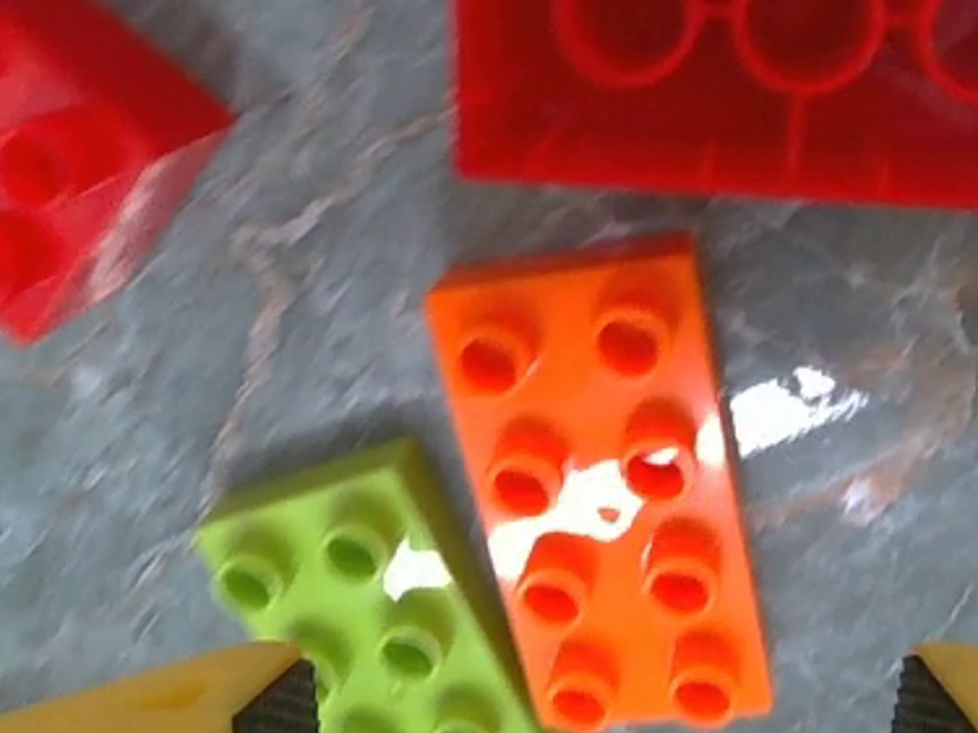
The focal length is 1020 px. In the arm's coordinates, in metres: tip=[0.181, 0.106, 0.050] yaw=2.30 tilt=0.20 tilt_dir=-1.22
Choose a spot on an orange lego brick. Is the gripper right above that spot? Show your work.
Orange lego brick: pixel (575, 358)
Going straight down, the gripper lands at: (649, 508)
Offset right in the picture ≈ -0.010 m
Offset up in the picture ≈ 0.018 m
Picture right, in the arm's axes = (cos(yaw), sin(yaw)) = (cos(2.30), sin(2.30)) = (-0.666, 0.746)
Picture up, in the arm's axes = (-sin(yaw), cos(yaw)) = (-0.746, -0.666)
Move = offset right × picture right + offset up × picture up = -0.010 × (-0.666, 0.746) + 0.018 × (-0.746, -0.666) = (-0.007, -0.019) m
Goal = tip + move = (0.181, 0.106) + (-0.007, -0.019) = (0.174, 0.087) m
Distance to move = √((-0.007)² + (-0.019)²) = 0.02025 m
Lined up (within 0.02 m)? 0.02025 ≥ 0.02, so no
